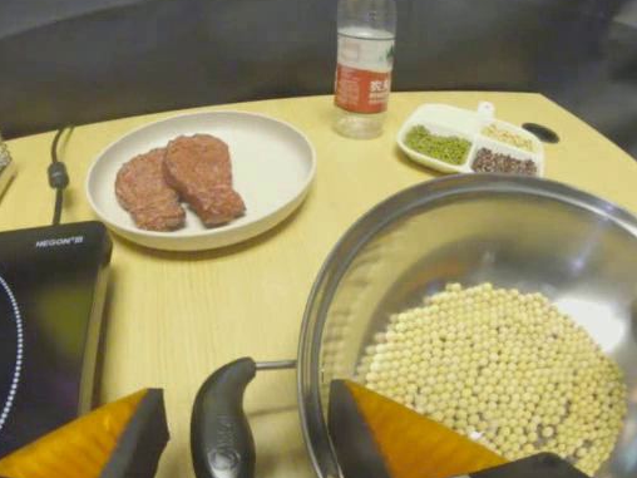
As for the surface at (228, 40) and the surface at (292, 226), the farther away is the surface at (228, 40).
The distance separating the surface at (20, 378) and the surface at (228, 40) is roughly 47.4 cm.
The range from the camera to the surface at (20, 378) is 14.4 cm.
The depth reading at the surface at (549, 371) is 20.8 cm.
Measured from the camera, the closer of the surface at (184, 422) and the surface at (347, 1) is the surface at (184, 422).
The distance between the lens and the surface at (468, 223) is 24.8 cm.
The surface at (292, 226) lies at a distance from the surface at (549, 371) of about 23.3 cm.
